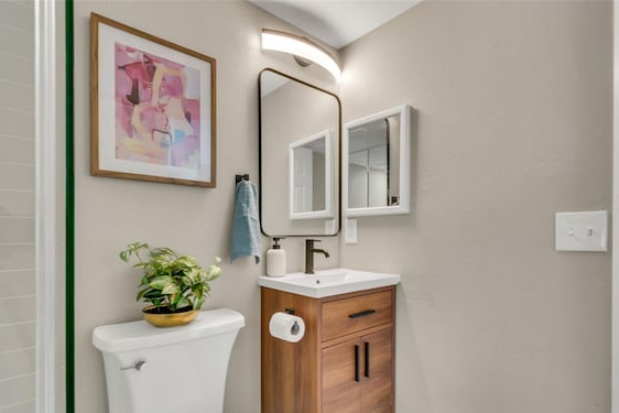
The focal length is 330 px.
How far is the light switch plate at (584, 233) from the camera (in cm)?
110.6
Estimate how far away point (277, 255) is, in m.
1.613
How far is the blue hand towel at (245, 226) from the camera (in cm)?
148.4
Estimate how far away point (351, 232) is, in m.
1.899
